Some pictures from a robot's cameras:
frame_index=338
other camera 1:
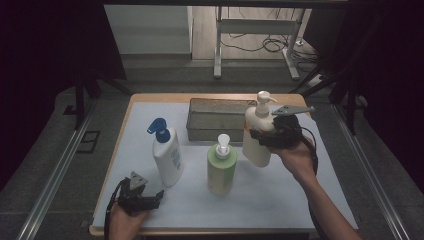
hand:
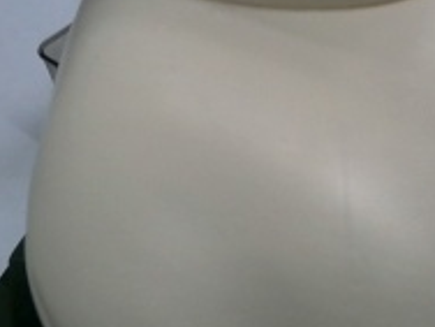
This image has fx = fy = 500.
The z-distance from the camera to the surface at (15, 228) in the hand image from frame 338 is 32.7 cm.
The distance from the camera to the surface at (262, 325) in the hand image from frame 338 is 5.8 cm.
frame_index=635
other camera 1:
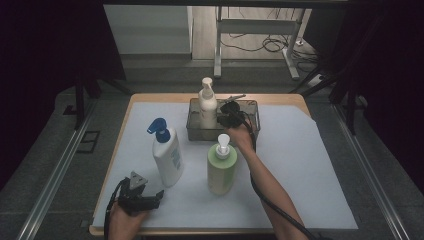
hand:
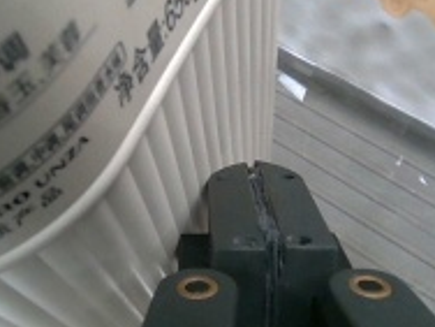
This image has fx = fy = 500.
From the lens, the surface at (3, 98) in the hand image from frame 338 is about 40.2 cm away.
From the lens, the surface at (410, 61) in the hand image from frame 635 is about 17.7 cm away.
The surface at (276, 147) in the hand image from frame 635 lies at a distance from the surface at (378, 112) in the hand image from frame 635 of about 4.2 cm.
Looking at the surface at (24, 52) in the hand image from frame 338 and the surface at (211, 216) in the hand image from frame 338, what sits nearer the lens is the surface at (211, 216) in the hand image from frame 338.
